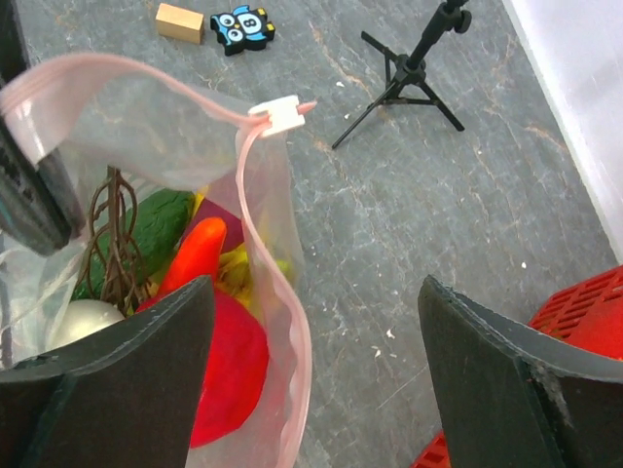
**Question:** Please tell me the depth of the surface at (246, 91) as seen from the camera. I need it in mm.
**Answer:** 504 mm, roughly.

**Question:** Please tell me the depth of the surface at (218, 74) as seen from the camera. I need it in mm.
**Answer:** 503 mm, roughly.

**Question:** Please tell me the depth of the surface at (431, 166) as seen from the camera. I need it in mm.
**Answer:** 530 mm, roughly.

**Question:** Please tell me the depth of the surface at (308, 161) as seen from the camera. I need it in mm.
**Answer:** 493 mm, roughly.

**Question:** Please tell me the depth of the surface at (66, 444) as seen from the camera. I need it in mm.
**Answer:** 63 mm, roughly.

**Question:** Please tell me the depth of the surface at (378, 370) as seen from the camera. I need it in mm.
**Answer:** 435 mm, roughly.

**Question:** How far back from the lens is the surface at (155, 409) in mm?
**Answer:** I'd estimate 95 mm.

